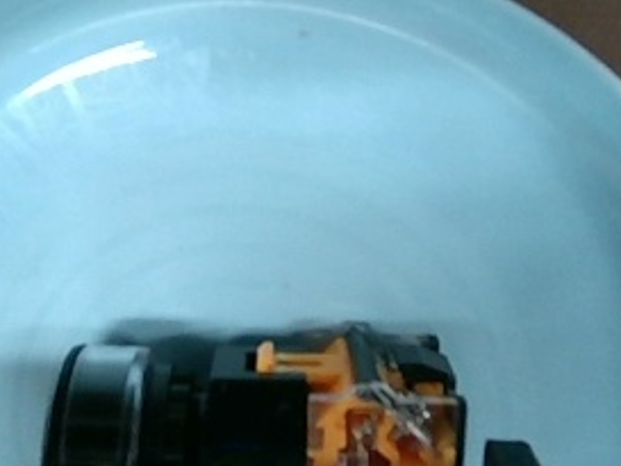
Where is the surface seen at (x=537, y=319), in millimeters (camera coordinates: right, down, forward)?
(39, 15, 156)

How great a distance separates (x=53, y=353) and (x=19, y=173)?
0.034 m

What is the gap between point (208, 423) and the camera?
5.61 inches

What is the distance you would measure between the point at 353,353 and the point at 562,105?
0.177 ft

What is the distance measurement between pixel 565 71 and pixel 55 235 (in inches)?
3.56

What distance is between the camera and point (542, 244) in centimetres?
15.2

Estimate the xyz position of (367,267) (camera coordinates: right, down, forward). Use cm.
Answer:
(1.0, 0.6, 15.5)

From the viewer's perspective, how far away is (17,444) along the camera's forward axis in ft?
0.547

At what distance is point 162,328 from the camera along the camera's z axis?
15.9 cm

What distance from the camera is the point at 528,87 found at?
141 mm

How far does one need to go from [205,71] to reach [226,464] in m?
0.063

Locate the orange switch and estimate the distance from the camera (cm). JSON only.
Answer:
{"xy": [267, 464], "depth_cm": 14.1}

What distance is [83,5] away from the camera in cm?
13.8

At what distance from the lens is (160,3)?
5.46 inches

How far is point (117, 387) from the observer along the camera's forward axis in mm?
145
